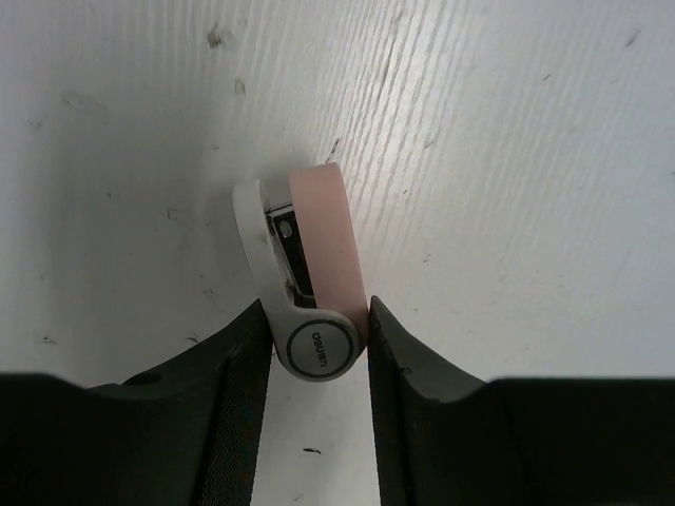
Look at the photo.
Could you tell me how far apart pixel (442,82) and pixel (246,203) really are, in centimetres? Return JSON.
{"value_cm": 8.8}
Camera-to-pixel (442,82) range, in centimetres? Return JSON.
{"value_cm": 15.1}
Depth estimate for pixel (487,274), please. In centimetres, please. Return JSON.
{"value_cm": 18.0}
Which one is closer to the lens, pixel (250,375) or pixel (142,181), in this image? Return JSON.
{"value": "pixel (250,375)"}
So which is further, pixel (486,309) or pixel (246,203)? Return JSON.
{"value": "pixel (486,309)"}
